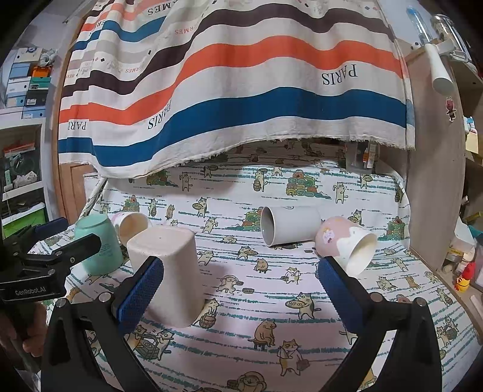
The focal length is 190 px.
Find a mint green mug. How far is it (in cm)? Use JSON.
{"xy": [108, 259], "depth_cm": 24.6}
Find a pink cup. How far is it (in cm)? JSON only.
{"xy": [351, 244], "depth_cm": 23.5}
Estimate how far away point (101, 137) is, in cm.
41.2
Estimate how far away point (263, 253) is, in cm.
34.4
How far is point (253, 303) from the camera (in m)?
0.217
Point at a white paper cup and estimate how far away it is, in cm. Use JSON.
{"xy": [284, 225], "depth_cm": 33.6}
